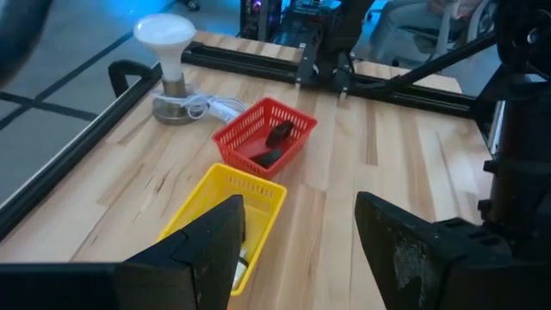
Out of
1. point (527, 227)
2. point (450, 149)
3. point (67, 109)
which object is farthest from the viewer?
point (67, 109)

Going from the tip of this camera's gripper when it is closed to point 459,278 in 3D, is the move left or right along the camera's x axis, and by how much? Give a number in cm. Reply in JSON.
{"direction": "right", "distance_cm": 2.6}

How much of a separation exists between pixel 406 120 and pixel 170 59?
0.490 m

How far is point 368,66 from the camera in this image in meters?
0.754

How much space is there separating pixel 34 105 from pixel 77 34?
1.121 meters

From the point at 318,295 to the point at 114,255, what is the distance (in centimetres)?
26.3

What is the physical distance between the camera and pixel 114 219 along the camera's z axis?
388 millimetres

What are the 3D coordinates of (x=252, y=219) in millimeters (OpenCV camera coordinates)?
(-36, 89, 404)

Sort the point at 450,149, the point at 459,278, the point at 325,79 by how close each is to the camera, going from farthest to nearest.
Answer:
1. the point at 325,79
2. the point at 450,149
3. the point at 459,278

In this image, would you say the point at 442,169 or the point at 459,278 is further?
the point at 442,169

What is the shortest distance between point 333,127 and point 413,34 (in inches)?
78.51

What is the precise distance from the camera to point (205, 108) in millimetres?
533

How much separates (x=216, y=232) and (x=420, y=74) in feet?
2.078

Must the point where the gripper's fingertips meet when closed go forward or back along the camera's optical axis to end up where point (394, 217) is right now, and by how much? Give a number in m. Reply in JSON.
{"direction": "back", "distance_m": 0.028}

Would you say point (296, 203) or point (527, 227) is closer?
point (527, 227)

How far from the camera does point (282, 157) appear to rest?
16.61 inches

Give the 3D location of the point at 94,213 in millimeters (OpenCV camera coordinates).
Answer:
(-260, 79, 392)

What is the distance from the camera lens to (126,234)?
0.374 meters

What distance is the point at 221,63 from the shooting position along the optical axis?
67.5 centimetres

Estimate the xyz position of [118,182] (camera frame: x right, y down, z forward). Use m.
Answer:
(-0.247, 0.038, 0.431)

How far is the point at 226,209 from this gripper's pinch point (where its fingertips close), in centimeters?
3.4

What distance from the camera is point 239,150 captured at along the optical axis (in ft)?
1.634

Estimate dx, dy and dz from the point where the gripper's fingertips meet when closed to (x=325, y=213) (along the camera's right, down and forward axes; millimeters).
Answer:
(62, 65, 315)

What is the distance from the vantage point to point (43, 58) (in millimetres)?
2237

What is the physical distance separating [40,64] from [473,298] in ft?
9.685

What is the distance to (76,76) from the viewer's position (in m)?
2.102

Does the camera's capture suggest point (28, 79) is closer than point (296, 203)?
No
